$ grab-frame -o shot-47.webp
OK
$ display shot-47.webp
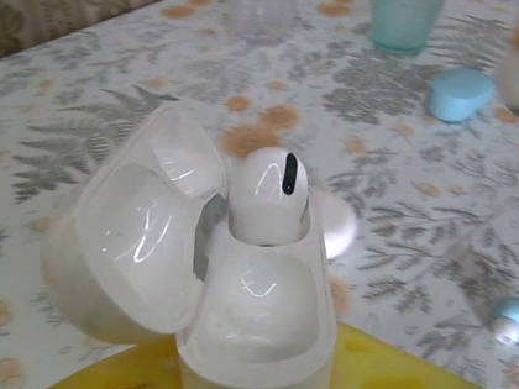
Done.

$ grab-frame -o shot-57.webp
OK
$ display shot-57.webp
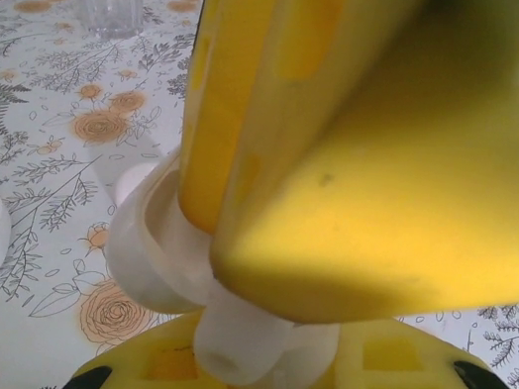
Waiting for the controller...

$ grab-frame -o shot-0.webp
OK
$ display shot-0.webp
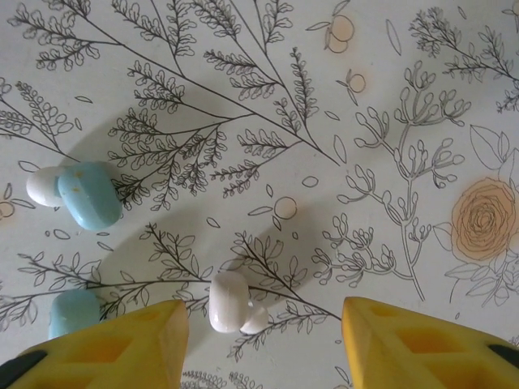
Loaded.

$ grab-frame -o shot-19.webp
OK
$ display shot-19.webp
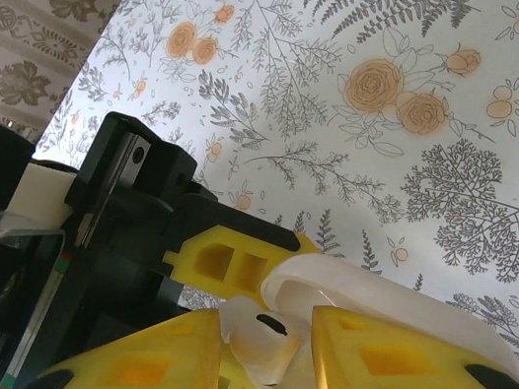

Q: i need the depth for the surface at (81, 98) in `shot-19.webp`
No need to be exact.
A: 47 centimetres
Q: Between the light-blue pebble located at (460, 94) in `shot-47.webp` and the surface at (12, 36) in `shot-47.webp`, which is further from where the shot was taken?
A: the surface at (12, 36) in `shot-47.webp`
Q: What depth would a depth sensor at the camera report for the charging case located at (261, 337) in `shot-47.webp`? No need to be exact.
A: 6 centimetres
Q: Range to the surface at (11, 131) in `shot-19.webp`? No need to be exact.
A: 7 centimetres
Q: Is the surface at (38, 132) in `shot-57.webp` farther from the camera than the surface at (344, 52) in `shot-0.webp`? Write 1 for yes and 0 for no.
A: 1
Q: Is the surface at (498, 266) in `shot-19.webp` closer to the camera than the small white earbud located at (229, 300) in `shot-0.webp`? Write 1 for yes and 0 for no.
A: 0
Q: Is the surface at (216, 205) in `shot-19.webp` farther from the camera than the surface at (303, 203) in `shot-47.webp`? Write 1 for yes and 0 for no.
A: 1
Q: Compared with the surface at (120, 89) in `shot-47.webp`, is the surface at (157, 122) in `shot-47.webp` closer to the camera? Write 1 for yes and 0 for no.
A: 1
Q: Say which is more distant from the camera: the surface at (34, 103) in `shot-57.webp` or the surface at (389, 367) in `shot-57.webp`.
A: the surface at (34, 103) in `shot-57.webp`
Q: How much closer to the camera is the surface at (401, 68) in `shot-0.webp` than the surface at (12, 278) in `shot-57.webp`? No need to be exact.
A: 10 centimetres
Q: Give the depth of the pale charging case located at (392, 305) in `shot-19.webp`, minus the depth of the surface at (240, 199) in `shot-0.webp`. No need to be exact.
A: -3 centimetres
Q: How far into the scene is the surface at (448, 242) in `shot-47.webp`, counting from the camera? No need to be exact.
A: 29 centimetres
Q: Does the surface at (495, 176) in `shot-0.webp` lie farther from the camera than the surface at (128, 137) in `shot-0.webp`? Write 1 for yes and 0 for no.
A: 1
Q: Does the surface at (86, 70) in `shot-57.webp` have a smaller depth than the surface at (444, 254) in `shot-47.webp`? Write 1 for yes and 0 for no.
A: 0
